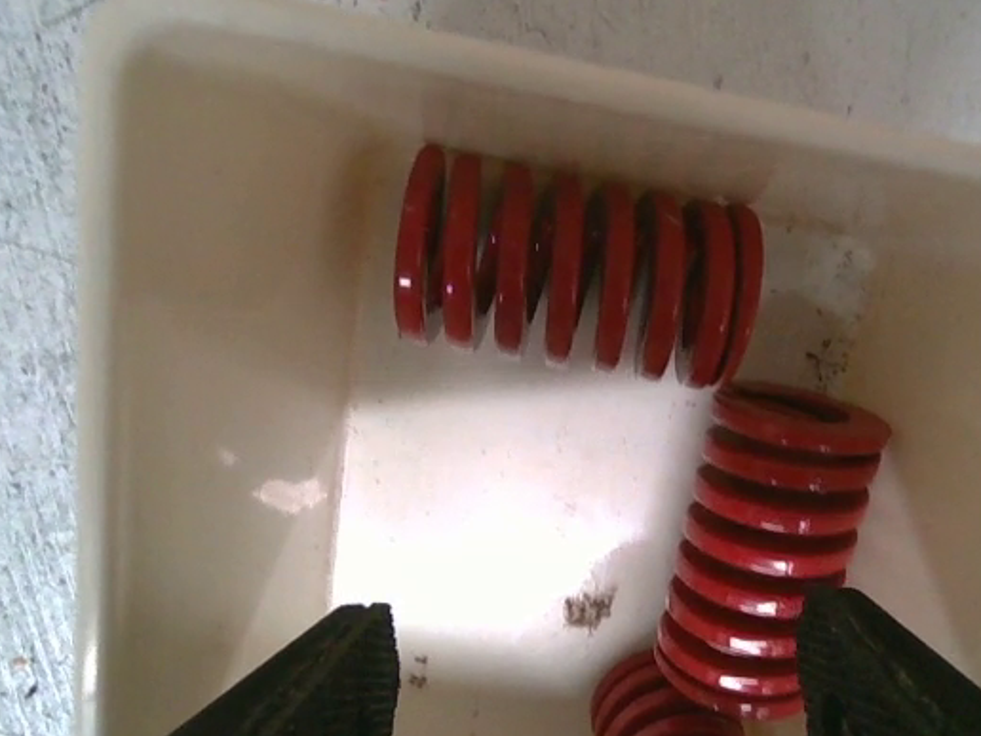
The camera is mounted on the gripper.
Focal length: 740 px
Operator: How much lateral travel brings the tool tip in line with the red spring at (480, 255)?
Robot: 1.5 centimetres to the left
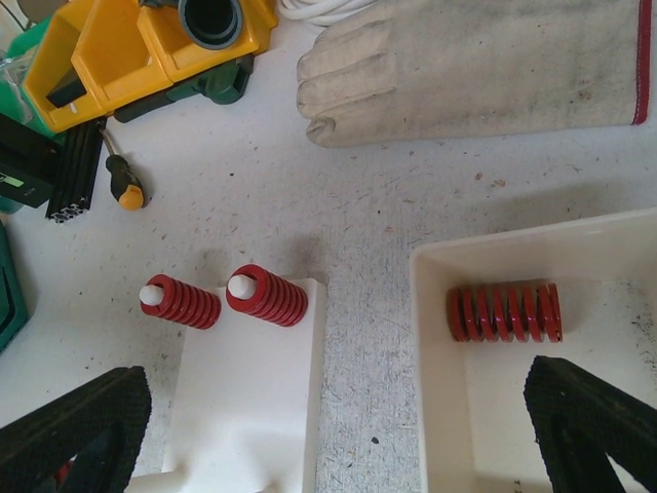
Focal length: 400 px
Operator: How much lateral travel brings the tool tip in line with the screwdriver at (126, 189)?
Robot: 21.5 centimetres to the left
